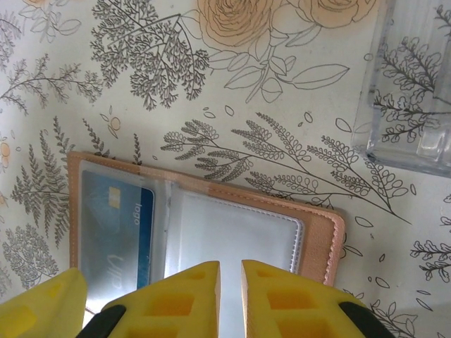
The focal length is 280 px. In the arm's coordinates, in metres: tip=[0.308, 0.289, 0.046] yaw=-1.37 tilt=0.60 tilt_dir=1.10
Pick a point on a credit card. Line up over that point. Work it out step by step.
Credit card: pixel (116, 217)
Spot straight below the gripper: (263, 244)
Offset right in the picture ≈ -0.086 m
Offset up in the picture ≈ 0.004 m
Picture right, in the arm's axes = (cos(yaw), sin(yaw)) = (cos(-1.37), sin(-1.37)) = (0.199, -0.980)
Picture up, in the arm's axes = (-sin(yaw), cos(yaw)) = (0.980, 0.199)
Move = offset right · picture right + offset up · picture up = -0.086 · (0.199, -0.980) + 0.004 · (0.980, 0.199) = (-0.013, 0.085) m
Target = tip + move = (0.308, 0.289) + (-0.013, 0.085) = (0.295, 0.374) m
Distance to move = √((-0.013)² + 0.085²) = 0.086 m
Lined up before the move (within 0.02 m)? 0.086 ≥ 0.02, so no
